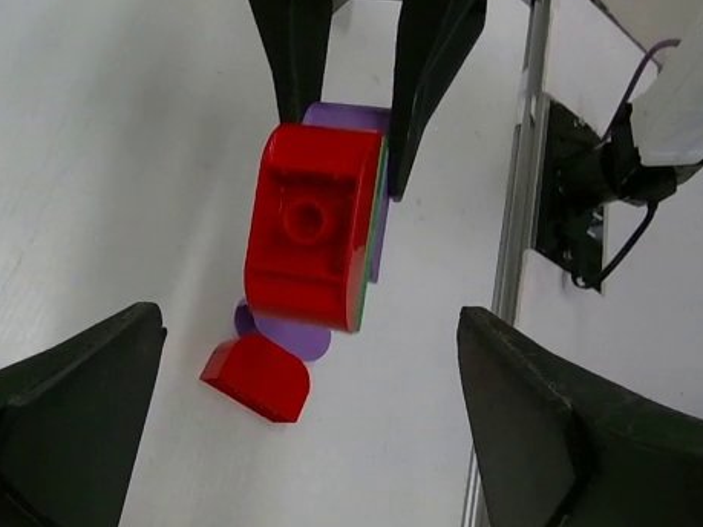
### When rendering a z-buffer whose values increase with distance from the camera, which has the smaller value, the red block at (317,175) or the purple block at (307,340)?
the red block

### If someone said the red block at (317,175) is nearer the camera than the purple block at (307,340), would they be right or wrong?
right

